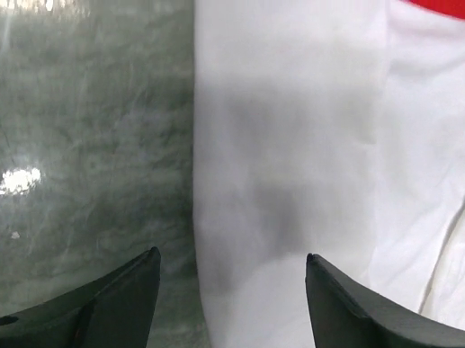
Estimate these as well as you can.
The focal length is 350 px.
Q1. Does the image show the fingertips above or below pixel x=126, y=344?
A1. Above

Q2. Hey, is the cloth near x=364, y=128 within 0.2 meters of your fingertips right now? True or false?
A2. True

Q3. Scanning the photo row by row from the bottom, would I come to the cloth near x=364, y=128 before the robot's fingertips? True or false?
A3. False

